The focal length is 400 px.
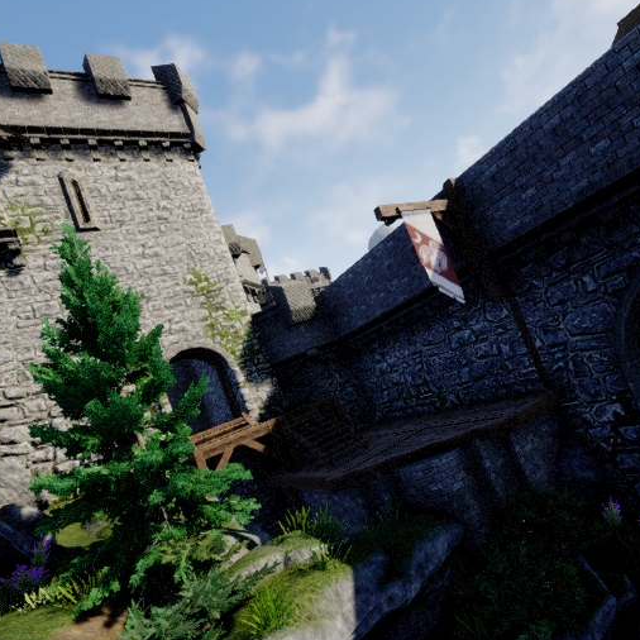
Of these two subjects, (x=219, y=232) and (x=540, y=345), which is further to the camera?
(x=219, y=232)

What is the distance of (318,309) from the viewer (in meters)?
19.9

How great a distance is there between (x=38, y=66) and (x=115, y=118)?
9.70 ft

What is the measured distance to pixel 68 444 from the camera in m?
8.03

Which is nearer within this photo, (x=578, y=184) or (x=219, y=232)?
(x=578, y=184)

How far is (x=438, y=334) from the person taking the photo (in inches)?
588

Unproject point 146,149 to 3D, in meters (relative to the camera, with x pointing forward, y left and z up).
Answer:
(19.93, 7.84, 7.69)

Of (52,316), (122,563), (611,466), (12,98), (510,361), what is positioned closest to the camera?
(122,563)

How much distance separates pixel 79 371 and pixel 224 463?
755cm

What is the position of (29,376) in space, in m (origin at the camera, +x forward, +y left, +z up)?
(15.16, 10.18, -2.08)

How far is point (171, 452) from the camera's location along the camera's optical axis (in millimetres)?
8037

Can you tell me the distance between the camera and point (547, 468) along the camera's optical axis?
1056cm

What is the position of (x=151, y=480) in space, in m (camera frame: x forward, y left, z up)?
(8.24, 3.35, -3.25)

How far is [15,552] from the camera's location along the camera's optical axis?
926 cm

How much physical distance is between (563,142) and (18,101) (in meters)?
20.1

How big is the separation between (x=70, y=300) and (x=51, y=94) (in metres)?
14.2

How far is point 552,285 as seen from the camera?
1101cm

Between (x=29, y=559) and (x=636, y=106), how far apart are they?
54.2 feet

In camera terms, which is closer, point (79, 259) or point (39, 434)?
point (39, 434)

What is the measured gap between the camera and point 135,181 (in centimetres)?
1935

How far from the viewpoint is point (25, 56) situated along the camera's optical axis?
18.1 m

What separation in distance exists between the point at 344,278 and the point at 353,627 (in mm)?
13952

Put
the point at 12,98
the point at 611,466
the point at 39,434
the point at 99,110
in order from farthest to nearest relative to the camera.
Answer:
1. the point at 99,110
2. the point at 12,98
3. the point at 611,466
4. the point at 39,434
